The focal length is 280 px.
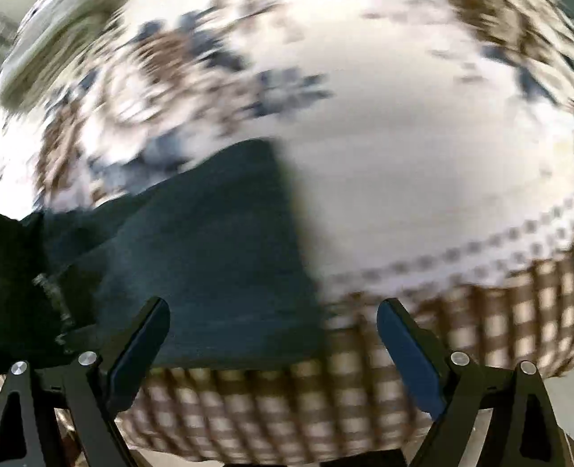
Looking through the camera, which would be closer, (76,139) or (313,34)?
(313,34)

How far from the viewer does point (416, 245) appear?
163mm

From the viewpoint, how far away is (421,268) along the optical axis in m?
0.161

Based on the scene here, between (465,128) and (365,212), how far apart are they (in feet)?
0.329

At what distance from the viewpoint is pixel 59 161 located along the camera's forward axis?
258 millimetres

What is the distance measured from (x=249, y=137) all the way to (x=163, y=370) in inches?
7.82

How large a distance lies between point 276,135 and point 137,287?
157 mm

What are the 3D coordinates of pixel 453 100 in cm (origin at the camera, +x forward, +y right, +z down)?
(15.8, 12.5, -9.5)

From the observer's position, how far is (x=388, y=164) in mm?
169

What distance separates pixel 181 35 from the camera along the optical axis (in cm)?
22.4

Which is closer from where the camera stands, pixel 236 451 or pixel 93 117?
pixel 236 451

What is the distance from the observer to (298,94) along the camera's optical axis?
18.7 cm

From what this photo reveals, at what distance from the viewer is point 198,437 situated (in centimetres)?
18.0

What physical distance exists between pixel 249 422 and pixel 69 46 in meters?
0.556

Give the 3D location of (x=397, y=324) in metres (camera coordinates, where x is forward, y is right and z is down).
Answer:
(0.090, 0.040, 0.033)

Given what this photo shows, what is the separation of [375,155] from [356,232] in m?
0.053

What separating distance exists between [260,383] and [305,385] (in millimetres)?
32

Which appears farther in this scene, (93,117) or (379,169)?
(93,117)

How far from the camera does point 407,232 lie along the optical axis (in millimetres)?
164

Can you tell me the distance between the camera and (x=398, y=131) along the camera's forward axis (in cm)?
16.9

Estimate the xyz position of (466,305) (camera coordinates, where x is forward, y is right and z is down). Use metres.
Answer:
(0.150, 0.119, 0.049)
